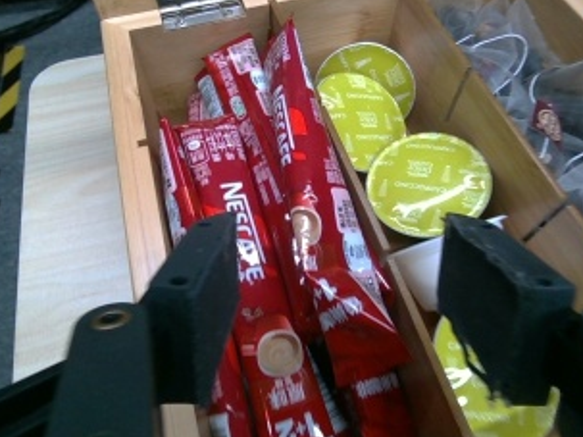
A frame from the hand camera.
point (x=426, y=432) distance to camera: 0.13 metres
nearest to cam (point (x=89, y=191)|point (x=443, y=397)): Point (x=443, y=397)
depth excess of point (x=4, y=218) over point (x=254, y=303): 0.81 metres
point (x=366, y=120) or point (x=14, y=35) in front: Point (x=366, y=120)
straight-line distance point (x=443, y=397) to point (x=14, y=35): 1.51 metres
